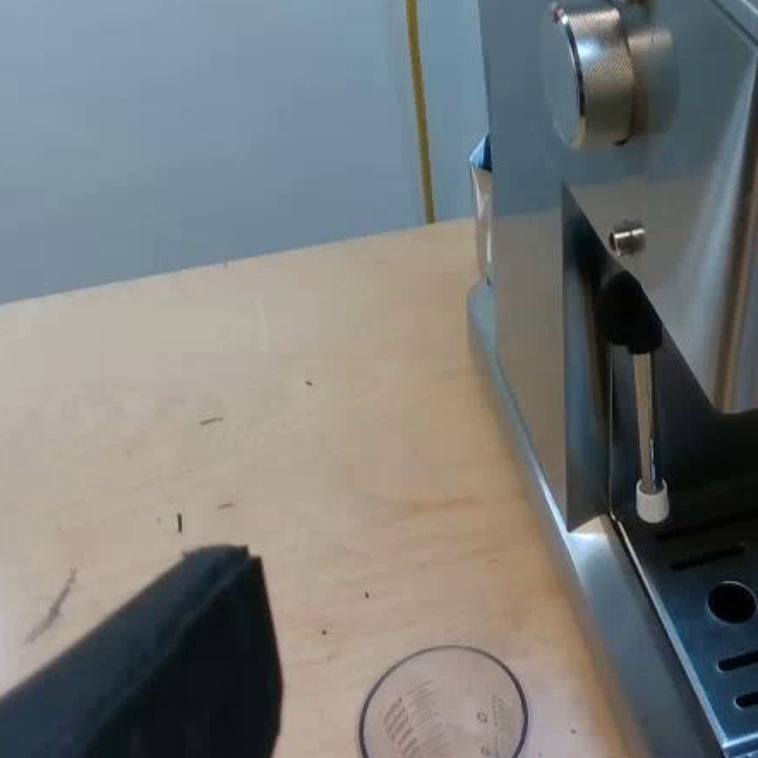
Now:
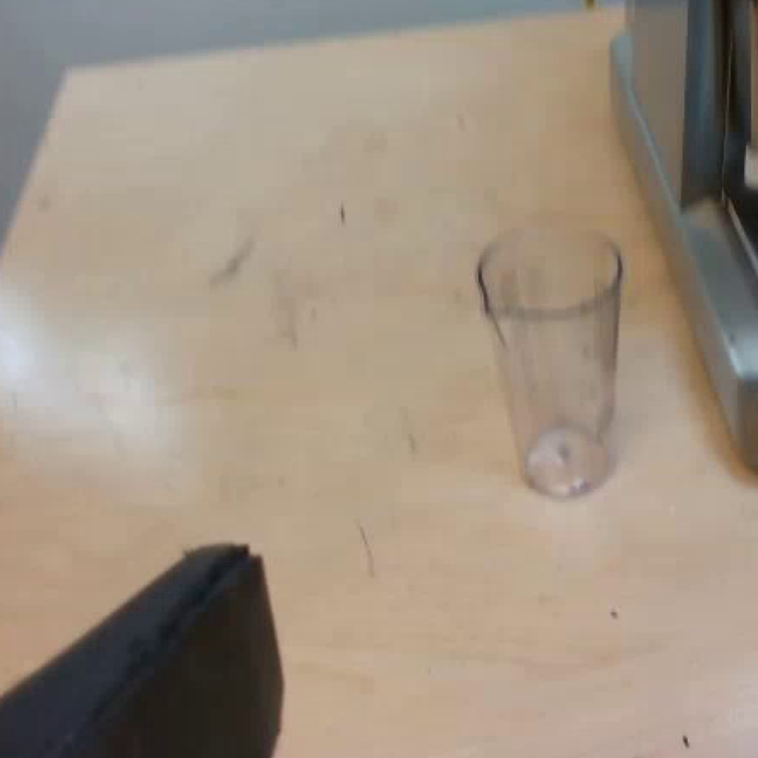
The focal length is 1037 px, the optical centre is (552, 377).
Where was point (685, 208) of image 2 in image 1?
[572, 529]
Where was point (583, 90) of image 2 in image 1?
[439, 330]
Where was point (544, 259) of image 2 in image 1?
[432, 684]
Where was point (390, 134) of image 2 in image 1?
[227, 403]
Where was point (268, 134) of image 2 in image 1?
[83, 413]
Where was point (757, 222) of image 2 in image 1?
[652, 545]
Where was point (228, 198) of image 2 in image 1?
[40, 508]
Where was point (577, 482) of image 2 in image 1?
out of view
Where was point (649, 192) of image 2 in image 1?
[526, 481]
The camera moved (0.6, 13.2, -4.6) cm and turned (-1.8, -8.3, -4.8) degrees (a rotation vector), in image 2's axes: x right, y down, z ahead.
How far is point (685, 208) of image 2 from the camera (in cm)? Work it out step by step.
Same point in image 1: (572, 529)
Lens distortion: small
Without the rotation = (572, 529) rotated by (1.8, 8.3, 4.8) degrees = (712, 505)
Parallax in y = 505 − 208 = 297 px
Pixels from centre = 505 − 377 = 128 px
Depth = (focal length × move down − pixels from centre × move ahead) ÷ parallax = (1037 × 13.2 − 128 × (-4.6)) ÷ 297 = (13688.4 − (-588.8)) ÷ 297 = 14277.2 ÷ 297 = 48.1 cm
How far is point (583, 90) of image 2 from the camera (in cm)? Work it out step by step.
Same point in image 1: (439, 330)
Lens distortion: small
Without the rotation = (439, 330) rotated by (1.8, 8.3, 4.8) degrees = (595, 295)
Parallax in y = 295 − 90 = 205 px
Pixels from centre = 295 − 377 = -82 px
Depth = (focal length × move down − pixels from centre × move ahead) ÷ parallax = (1037 × 13.2 − (-82) × (-4.6)) ÷ 205 = (13688.4 − 377.2) ÷ 205 = 13311.2 ÷ 205 = 64.9 cm
